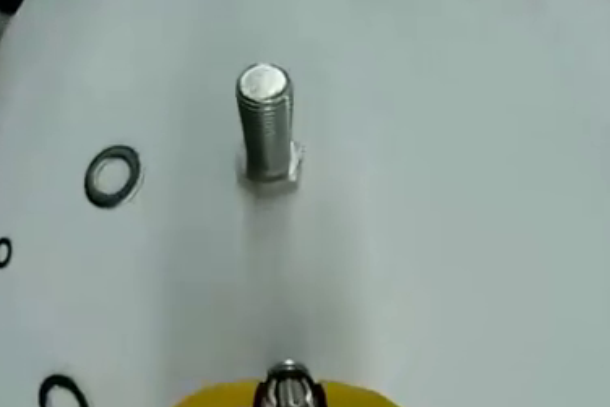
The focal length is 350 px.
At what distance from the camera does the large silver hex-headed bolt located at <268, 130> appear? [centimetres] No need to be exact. Its depth is about 11cm.
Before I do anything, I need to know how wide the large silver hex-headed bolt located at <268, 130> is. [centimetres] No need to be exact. roughly 2cm
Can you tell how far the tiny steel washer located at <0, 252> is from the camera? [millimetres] The tiny steel washer located at <0, 252> sits about 156mm away.
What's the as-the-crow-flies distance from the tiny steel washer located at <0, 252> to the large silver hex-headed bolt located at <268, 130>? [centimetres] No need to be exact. Looks like 17cm.
